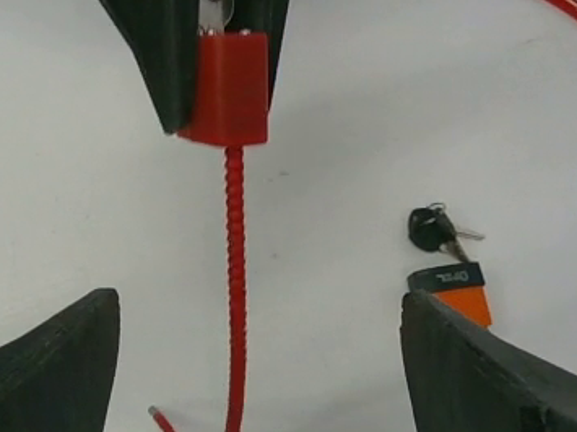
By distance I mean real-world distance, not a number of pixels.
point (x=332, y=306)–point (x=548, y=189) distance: 7.4 inches
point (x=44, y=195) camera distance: 16.2 inches
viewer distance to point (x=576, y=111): 19.7 inches
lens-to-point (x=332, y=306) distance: 16.0 inches
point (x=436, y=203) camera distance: 17.2 inches
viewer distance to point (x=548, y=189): 18.4 inches
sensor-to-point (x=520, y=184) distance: 18.3 inches
